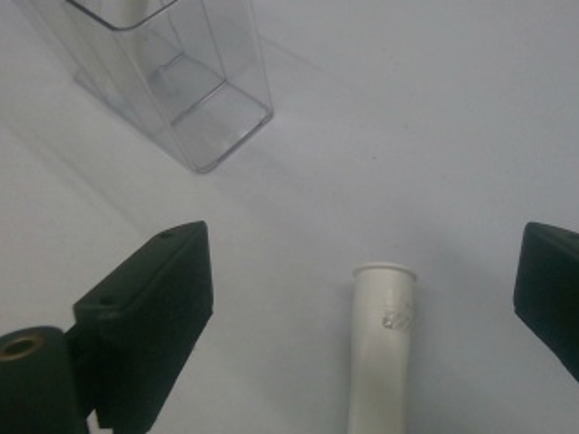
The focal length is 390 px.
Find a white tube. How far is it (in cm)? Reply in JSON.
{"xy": [382, 353], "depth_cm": 14.2}
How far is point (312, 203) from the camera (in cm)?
19.9
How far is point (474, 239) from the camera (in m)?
0.187
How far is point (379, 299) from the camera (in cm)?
15.0
